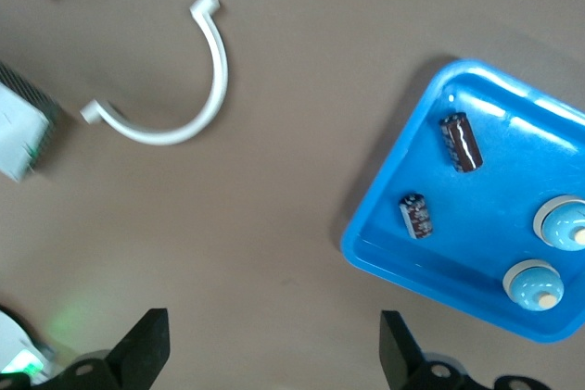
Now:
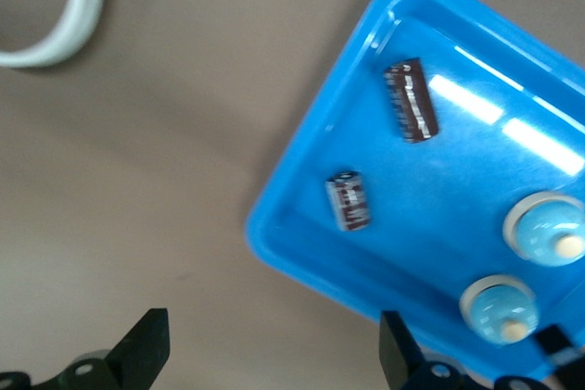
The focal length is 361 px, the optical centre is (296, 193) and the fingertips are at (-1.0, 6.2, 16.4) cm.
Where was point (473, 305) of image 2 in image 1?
[513, 283]
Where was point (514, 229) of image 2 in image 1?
[541, 224]
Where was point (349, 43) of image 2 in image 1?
[417, 107]
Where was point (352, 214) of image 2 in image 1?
[421, 226]
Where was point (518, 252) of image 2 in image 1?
[546, 240]
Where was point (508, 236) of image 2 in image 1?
[537, 230]
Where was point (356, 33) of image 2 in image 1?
[422, 100]
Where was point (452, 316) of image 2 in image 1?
[498, 293]
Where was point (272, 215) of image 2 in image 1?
[360, 231]
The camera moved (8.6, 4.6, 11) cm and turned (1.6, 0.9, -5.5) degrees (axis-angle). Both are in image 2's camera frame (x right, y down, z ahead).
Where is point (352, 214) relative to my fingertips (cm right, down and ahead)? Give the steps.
Match in image 1: (421, 226)
Lens distortion: small
Without the rotation = (421, 226) rotated by (-1.6, -0.9, 5.5) degrees = (411, 248)
Parallax in x = 411 - 352 = 59 px
Pixels from centre = 411 - 296 = 115 px
Depth = (focal length * move right - pixels from centre * move ahead) / parallax = (361 * 8.6 - 115 * 11) / 59 = (3104.6 - 1265) / 59 = 1839.6 / 59 = 31.2 cm
Right of the camera = (x - centre x) * depth / focal length = (352 - 296) * 31.2 / 361 = 4.8 cm
Down from the camera = (y - centre y) * depth / focal length = (214 - 193) * 31.2 / 361 = 1.8 cm
From the fingertips = (right, down, depth) - fingertips = (4.8, 1.8, 31.2) - (-1.0, 6.2, 16.4) = (5.8, -4.4, 14.8) cm
Would closing now pinch that exact spot? no
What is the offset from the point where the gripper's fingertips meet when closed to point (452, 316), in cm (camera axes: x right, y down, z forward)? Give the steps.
Match in image 1: (498, 293)
Lens distortion: small
Without the rotation = (498, 293) rotated by (-1.6, -0.9, 5.5) degrees = (481, 322)
Parallax in x = 481 - 452 = 29 px
Pixels from centre = 481 - 296 = 185 px
Depth = (focal length * move right - pixels from centre * move ahead) / parallax = (361 * 8.6 - 185 * 11) / 29 = (3104.6 - 2035) / 29 = 1069.6 / 29 = 36.9 cm
Right of the camera: about 16.1 cm
Down from the camera: about 12.7 cm
From the fingertips = (right, down, depth) - fingertips = (16.1, 12.7, 36.9) - (-1.0, 6.2, 16.4) = (17.1, 6.5, 20.5) cm
Would closing now pinch that exact spot? no
